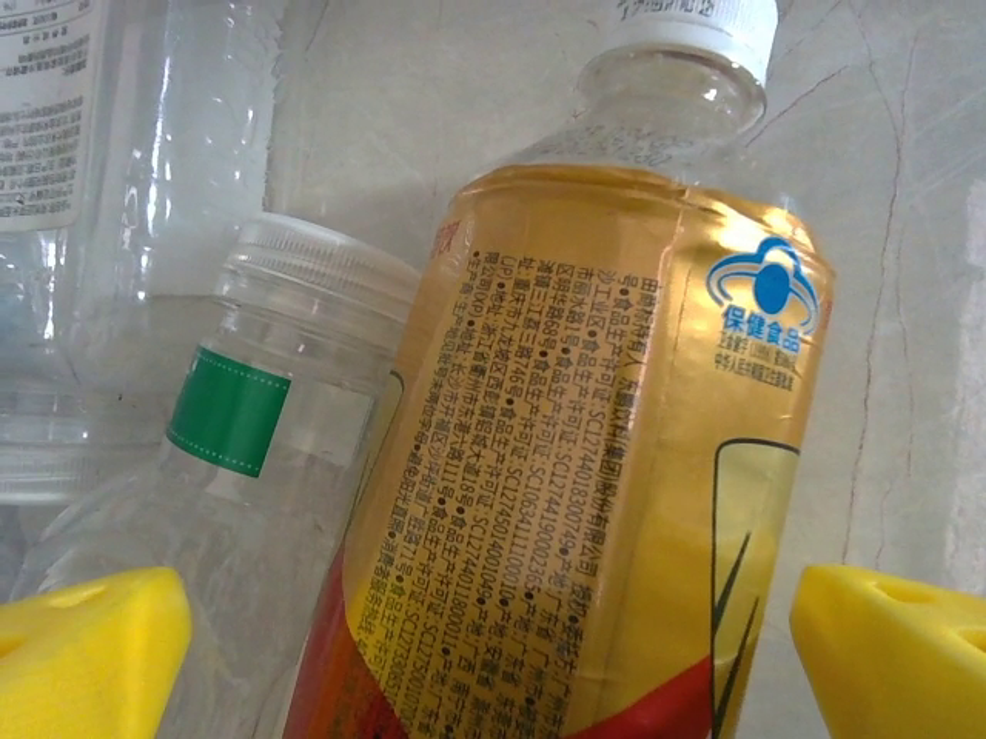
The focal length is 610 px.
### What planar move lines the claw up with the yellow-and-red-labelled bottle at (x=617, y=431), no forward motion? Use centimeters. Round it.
1 centimetre right and 3 centimetres up to line up with the yellow-and-red-labelled bottle at (x=617, y=431).

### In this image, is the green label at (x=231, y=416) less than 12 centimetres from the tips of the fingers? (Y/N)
Y

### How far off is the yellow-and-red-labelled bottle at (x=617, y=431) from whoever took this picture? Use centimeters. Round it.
Roughly 7 centimetres from the viewpoint.

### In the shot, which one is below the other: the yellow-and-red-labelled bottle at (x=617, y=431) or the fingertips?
In the shot, the fingertips are below the yellow-and-red-labelled bottle at (x=617, y=431).

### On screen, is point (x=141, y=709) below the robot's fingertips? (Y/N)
Y.

